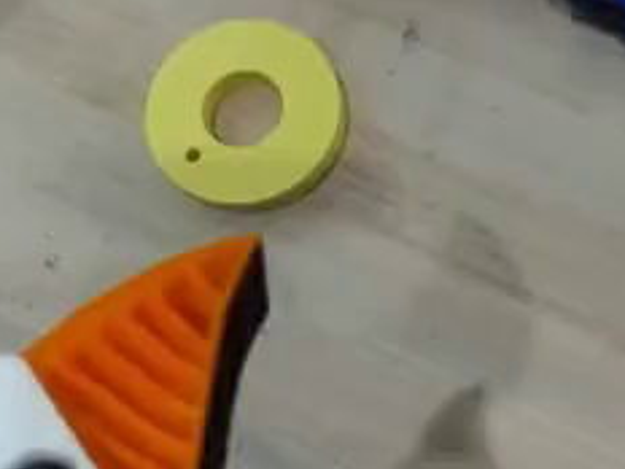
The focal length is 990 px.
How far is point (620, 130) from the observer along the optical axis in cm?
43.8

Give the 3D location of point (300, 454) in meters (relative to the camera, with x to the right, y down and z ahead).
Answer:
(-0.004, 0.094, 0.432)

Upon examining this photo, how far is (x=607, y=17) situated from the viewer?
451 millimetres

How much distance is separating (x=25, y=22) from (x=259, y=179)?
15.1cm

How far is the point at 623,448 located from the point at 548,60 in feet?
0.593

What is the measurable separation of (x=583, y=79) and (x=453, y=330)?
13.2cm

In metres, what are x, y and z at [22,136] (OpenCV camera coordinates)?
(-0.134, -0.047, 0.493)

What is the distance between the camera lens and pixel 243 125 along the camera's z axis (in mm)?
471

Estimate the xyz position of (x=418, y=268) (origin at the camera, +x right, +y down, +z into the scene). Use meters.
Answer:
(0.048, 0.015, 0.441)

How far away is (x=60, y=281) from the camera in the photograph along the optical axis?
1.549 ft

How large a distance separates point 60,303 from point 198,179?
0.276 feet

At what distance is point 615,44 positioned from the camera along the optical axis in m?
0.448

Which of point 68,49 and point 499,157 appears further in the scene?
point 68,49

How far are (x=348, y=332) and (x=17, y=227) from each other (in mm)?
163

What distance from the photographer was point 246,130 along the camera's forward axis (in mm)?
470

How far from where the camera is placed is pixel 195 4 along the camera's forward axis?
49.3 cm

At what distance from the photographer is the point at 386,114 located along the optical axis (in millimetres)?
461

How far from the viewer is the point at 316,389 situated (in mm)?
437

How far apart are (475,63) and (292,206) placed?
0.109m
